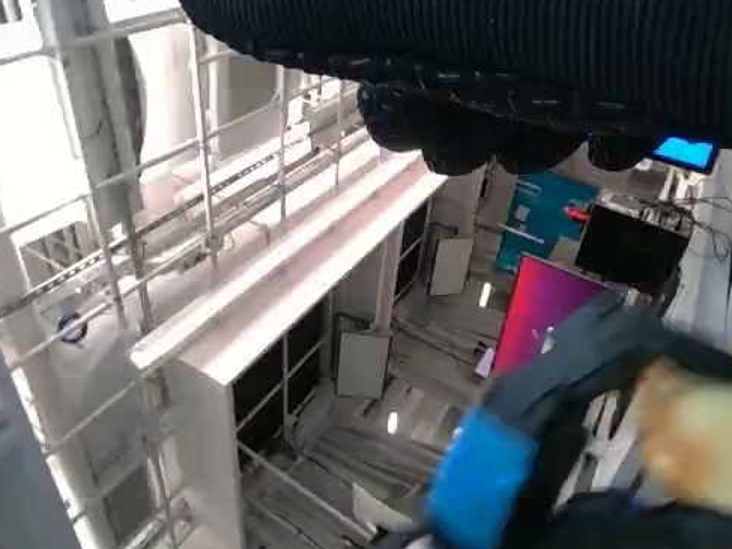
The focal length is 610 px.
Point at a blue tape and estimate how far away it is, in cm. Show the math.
Location: (484, 470)
Edges: (452, 545), (505, 424)
Size in the image = √((505 - 452)² + (545 - 424)²) = 132 px
Real size ≈ 4.8 cm
Depth = focal length · real size / size in the image = 610 · 4.8 / 132 = 22.2 cm
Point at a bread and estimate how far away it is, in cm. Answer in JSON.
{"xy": [728, 447], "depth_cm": 19.5}
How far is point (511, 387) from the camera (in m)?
0.217
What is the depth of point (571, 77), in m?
0.101
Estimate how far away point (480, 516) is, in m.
0.210
